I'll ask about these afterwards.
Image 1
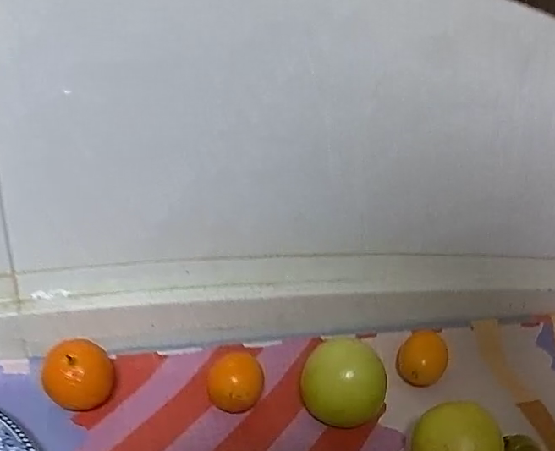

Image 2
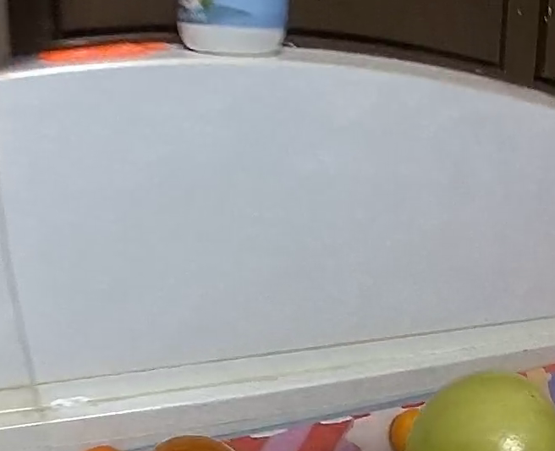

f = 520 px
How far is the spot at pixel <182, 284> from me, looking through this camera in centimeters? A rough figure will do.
about 30 cm
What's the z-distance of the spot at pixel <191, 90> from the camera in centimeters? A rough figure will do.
about 26 cm
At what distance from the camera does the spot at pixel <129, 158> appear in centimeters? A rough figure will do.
about 26 cm
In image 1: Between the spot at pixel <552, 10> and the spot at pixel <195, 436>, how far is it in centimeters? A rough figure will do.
about 43 cm
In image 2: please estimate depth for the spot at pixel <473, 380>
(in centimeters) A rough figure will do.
about 14 cm
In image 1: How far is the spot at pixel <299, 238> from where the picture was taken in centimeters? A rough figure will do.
about 33 cm
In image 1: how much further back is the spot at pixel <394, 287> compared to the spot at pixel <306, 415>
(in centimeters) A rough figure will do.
about 6 cm
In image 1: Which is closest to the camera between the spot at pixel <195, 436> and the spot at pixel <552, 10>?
the spot at pixel <195, 436>
